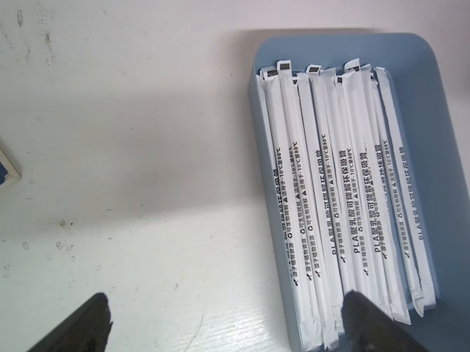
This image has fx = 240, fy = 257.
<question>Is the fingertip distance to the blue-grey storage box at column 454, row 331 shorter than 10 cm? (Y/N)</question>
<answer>N</answer>
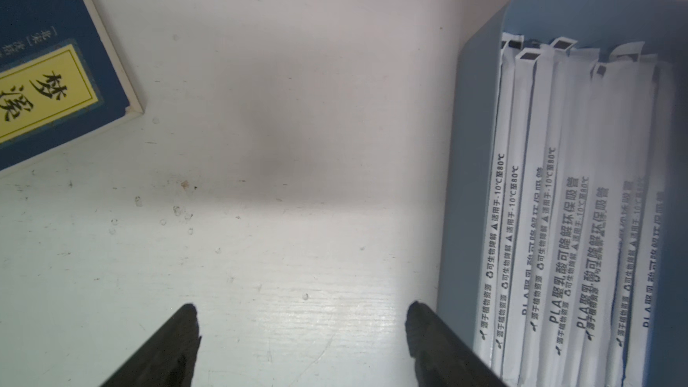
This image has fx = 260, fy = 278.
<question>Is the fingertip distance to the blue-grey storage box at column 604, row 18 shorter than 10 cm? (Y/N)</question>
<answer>N</answer>
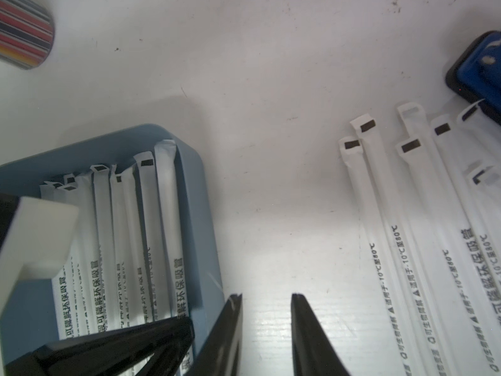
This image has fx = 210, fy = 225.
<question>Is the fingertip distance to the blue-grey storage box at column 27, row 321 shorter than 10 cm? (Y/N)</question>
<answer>N</answer>
